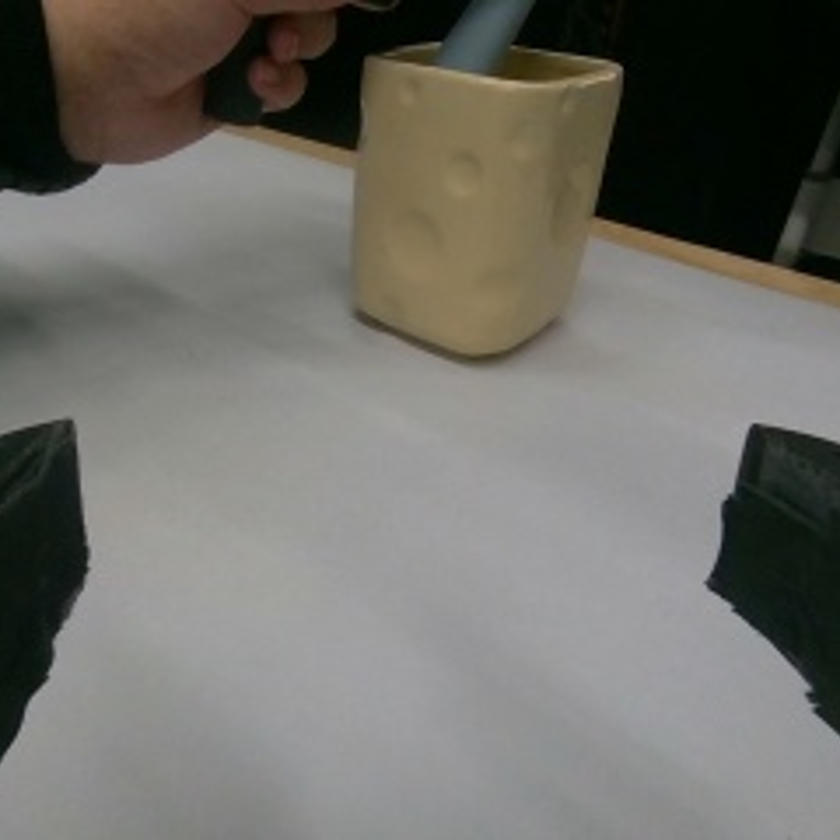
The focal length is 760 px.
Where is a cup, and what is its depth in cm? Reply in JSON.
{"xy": [481, 194], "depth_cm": 27.9}
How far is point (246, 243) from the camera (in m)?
0.42
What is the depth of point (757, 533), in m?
0.09
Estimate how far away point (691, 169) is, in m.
1.61
